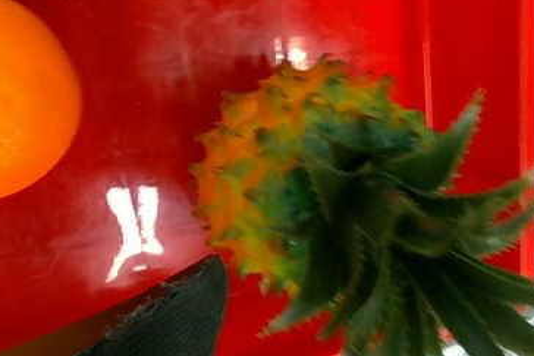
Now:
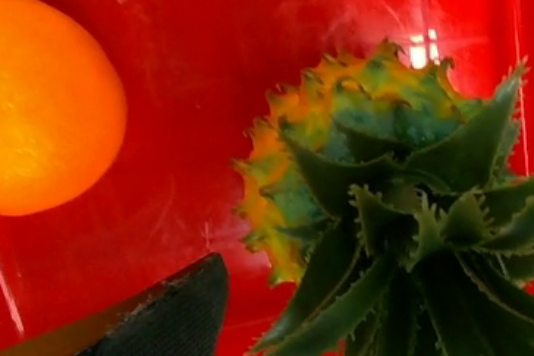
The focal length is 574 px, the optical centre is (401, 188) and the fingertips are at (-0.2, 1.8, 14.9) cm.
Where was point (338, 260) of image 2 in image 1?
[328, 254]
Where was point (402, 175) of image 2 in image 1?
[371, 177]
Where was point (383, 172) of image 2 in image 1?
[359, 176]
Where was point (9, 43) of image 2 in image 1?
out of view
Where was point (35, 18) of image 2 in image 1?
[7, 11]
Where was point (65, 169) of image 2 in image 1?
[30, 158]
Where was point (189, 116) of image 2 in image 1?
[131, 111]
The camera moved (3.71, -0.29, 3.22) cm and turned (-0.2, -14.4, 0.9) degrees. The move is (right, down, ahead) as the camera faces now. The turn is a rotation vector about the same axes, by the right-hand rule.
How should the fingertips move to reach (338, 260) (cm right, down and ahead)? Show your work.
Match in image 1: (328, 254)
Lens distortion: small
Without the rotation = (328, 254) rotated by (0.2, 14.4, -0.9) degrees = (474, 252)
Parallax in x = 474 - 338 = 136 px
Pixels from centre = 474 - 401 = 73 px
Depth = (focal length * move right - pixels from centre * move ahead) / parallax = (574 * 3.71 - 73 * 3.22) / 136 = (2129.54 - 235.06) / 136 = 1894.48 / 136 = 13.9 cm
Right of the camera = (x - centre x) * depth / focal length = (338 - 401) * 13.9 / 574 = -1.5 cm
Down from the camera = (y - centre y) * depth / focal length = (260 - 188) * 13.9 / 574 = 1.7 cm
Offset = (right, down, depth) - fingertips = (-1.5, 1.7, 13.9) - (-0.2, 1.8, 14.9) = (-1.3, -0.1, -1.0) cm
Is that point where the fingertips would close? yes
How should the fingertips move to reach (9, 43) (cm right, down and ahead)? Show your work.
Match in image 1: out of view, so can't triangulate
Estimated depth ≈ 17.3 cm
Right of the camera = (x - centre x) * depth / focal length = (9 - 401) * 17.3 / 574 = -11.8 cm
Down from the camera = (y - centre y) * depth / focal length = (43 - 188) * 17.3 / 574 = -4.4 cm
Offset = (right, down, depth) - fingertips = (-11.8, -4.4, 17.3) - (-0.2, 1.8, 14.9) = (-11.6, -6.2, 2.4) cm
Is that point where the fingertips would close? no
